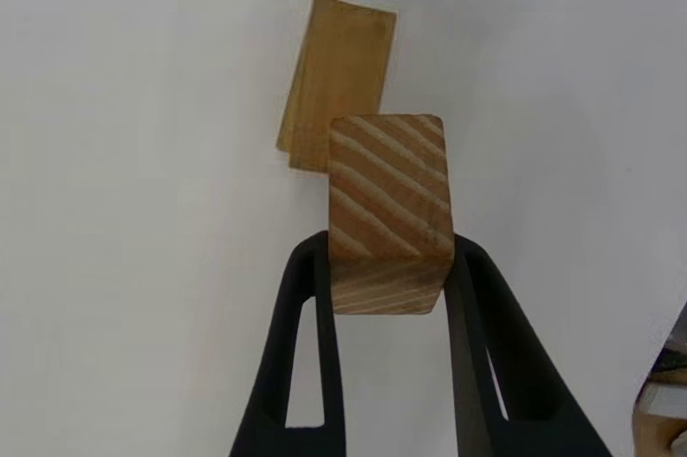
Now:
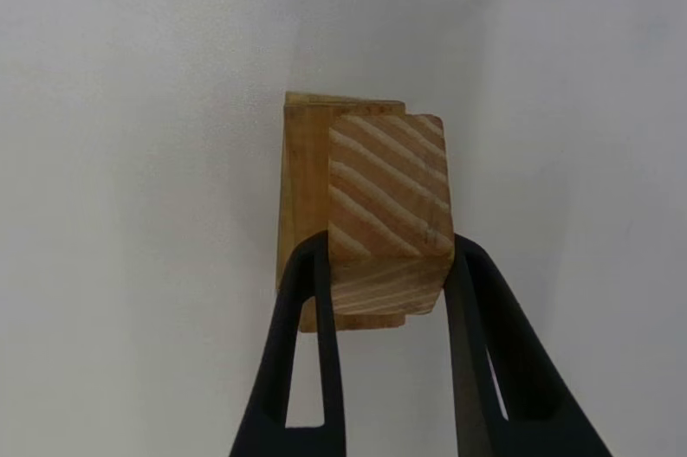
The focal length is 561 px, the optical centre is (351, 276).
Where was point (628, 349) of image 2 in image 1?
[536, 265]
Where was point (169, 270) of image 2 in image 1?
[204, 114]
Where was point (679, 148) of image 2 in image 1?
[601, 114]
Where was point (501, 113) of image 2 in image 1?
[476, 54]
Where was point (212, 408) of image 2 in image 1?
[210, 236]
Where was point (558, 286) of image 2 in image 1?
[492, 201]
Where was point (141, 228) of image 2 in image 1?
[191, 76]
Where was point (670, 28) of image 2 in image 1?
[610, 21]
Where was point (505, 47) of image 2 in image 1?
[490, 4]
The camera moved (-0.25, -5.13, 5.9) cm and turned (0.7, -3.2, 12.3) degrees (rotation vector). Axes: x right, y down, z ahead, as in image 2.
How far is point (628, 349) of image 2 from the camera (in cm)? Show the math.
Same point in image 1: (536, 265)
Lens distortion: small
Corrected for the turn = (536, 265) rotated by (-0.7, 3.2, -12.3) degrees = (565, 228)
Shift in y = 228 − 349 = -121 px
Pixels from centre = 228 − 276 = -48 px
Depth = (focal length × move down − pixels from centre × move ahead) / shift = (561 × (-5.13) − (-48) × 5.9) / (-121) = (-2877.93 − (-283.2)) / (-121) = -2594.73 / (-121) = 21.4 cm
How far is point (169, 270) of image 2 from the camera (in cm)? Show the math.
Same point in image 1: (204, 114)
Lens distortion: small
Corrected for the turn = (204, 114) rotated by (-0.7, 3.2, -12.3) degrees = (208, 155)
Shift in y = 155 − 270 = -115 px
Pixels from centre = 155 − 276 = -121 px
Depth = (focal length × move down − pixels from centre × move ahead) / shift = (561 × (-5.13) − (-121) × 5.9) / (-115) = (-2877.93 − (-713.9)) / (-115) = -2164.03 / (-115) = 18.8 cm
